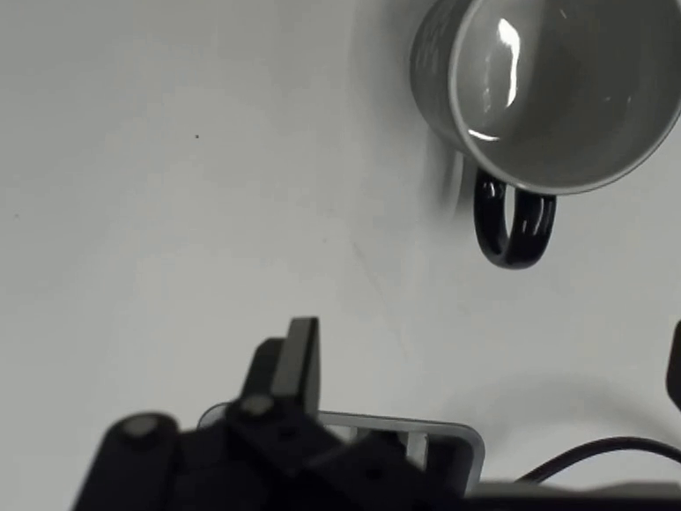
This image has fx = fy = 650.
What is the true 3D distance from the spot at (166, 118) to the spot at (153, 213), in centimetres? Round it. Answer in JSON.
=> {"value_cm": 5}
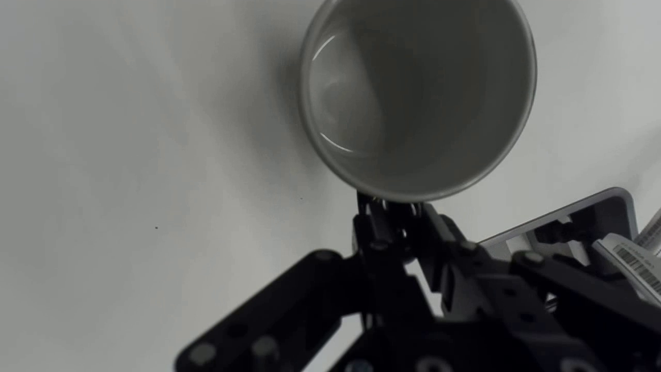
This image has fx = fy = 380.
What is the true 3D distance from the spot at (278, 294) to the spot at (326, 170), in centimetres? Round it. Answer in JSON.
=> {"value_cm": 19}
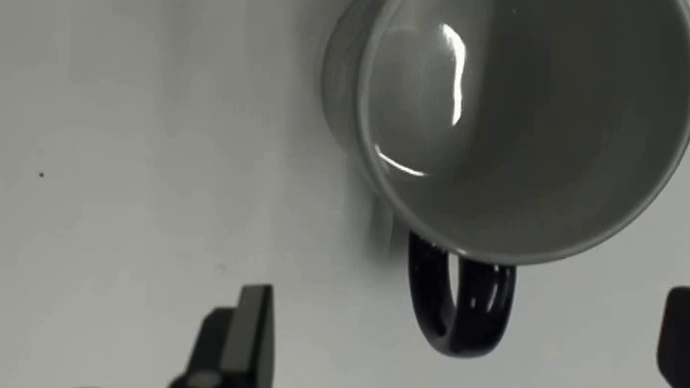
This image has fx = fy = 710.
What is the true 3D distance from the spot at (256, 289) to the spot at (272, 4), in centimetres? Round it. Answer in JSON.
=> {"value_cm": 14}
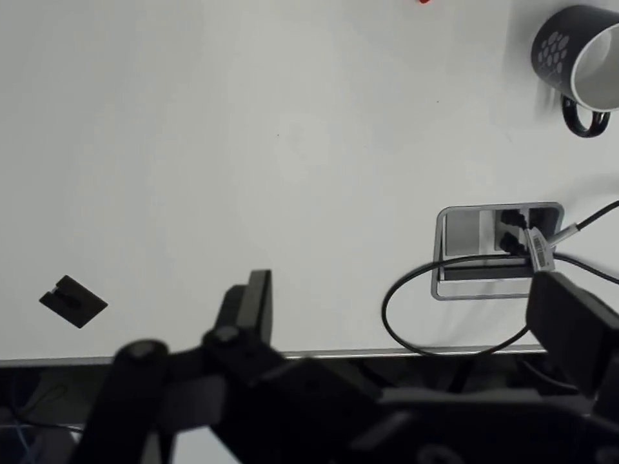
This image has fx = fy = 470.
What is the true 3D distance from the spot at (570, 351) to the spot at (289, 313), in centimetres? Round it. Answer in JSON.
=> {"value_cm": 61}
